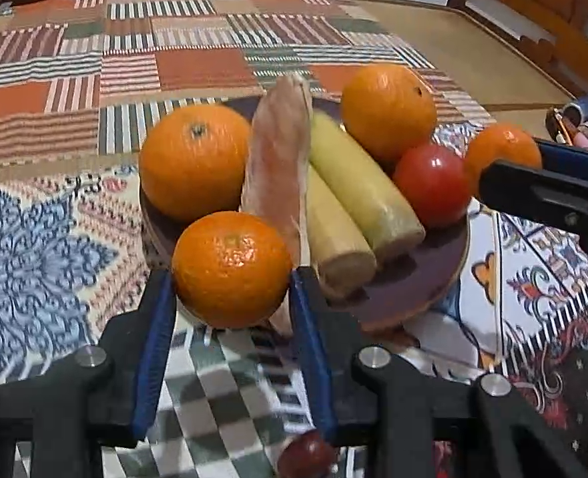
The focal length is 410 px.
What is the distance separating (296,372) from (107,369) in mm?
121

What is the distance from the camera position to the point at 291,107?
0.502 ft

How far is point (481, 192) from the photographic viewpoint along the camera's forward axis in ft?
0.46

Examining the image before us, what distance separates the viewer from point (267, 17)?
96.1 cm

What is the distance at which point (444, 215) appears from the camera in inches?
8.73

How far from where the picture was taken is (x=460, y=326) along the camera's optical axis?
0.21 m

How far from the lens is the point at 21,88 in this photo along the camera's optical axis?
59.4 cm

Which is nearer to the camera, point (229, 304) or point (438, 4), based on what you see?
point (229, 304)

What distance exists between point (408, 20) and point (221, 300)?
1356 mm

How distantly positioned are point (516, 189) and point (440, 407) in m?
0.09

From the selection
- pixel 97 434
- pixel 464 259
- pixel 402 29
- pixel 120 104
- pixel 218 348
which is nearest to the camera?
pixel 97 434

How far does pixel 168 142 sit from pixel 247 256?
0.317 ft

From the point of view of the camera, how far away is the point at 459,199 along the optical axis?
219mm

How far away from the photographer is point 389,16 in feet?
3.83

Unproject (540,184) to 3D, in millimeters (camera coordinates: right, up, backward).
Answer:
(86, 15, -123)

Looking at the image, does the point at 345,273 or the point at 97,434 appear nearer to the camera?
the point at 97,434

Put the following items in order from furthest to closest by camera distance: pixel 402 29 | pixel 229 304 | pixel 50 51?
pixel 402 29
pixel 50 51
pixel 229 304

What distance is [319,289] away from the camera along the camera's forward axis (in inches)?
4.42

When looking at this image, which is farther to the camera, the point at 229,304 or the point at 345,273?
the point at 345,273

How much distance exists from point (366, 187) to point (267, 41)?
766 millimetres

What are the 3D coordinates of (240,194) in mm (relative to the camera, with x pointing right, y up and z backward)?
(-26, 21, -195)

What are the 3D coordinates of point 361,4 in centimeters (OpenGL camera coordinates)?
(24.9, 76.4, -119.5)
